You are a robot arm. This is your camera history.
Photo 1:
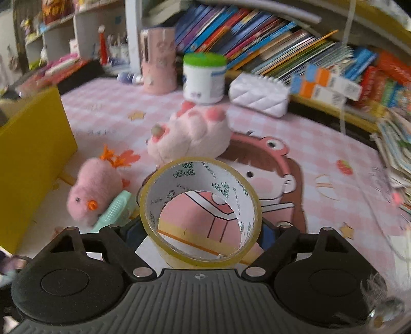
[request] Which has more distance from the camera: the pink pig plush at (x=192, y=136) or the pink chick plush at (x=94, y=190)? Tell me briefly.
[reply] The pink pig plush lies farther out.
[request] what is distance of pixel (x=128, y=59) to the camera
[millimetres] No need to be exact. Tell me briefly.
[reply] Roughly 660 millimetres from the viewpoint.
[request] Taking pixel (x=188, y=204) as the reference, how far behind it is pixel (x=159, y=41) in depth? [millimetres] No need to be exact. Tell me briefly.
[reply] 128 millimetres farther.
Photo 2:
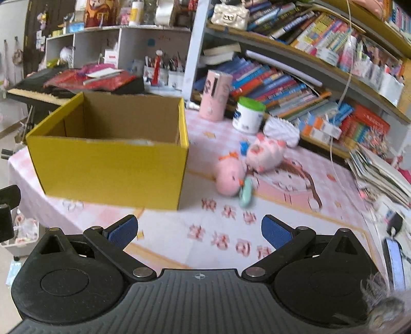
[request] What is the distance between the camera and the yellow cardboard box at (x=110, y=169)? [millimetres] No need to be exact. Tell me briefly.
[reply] 232 millimetres or so.
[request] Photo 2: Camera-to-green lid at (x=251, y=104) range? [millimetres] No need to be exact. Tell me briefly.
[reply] Roughly 549 millimetres from the viewpoint.
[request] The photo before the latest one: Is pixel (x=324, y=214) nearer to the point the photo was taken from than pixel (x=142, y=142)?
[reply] yep
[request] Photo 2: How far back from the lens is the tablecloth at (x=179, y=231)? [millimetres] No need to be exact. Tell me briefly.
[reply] Looks like 268 millimetres.
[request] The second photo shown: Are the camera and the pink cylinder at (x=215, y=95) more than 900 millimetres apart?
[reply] nope
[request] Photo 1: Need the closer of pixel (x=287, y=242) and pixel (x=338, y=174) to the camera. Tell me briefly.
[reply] Pixel (x=287, y=242), it seems.
